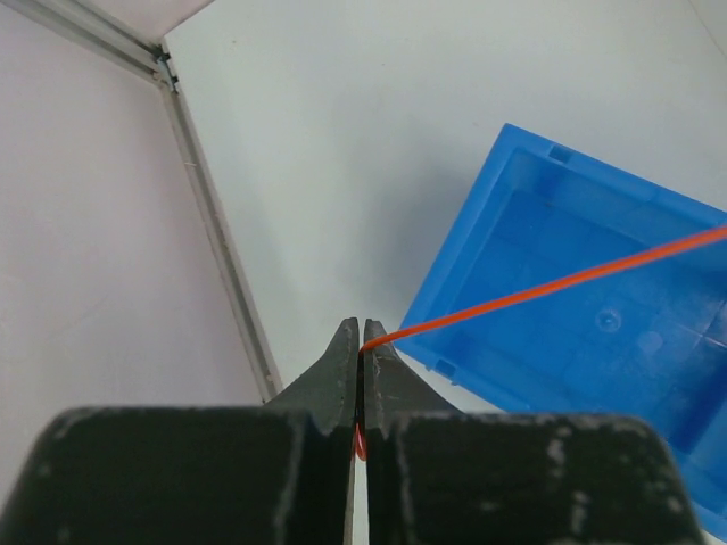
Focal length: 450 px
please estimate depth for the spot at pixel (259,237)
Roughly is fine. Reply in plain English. From the viewpoint of this photo, the spot at pixel (259,237) is 0.43 meters away.
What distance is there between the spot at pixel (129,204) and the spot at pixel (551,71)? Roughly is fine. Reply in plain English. Taking depth into account, the spot at pixel (129,204) and the spot at pixel (551,71) are 0.37 meters apart.
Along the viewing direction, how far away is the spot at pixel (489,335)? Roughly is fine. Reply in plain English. By my estimate, the spot at pixel (489,335) is 0.37 meters from the camera.
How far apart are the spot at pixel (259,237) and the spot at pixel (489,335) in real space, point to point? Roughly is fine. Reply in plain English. The straight-line distance between the spot at pixel (259,237) and the spot at pixel (489,335) is 0.23 meters.
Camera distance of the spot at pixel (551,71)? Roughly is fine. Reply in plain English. Relative to the camera, the spot at pixel (551,71) sits at a depth of 0.36 meters.
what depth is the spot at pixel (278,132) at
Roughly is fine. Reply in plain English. The camera is separated from the spot at pixel (278,132) by 0.43 meters.
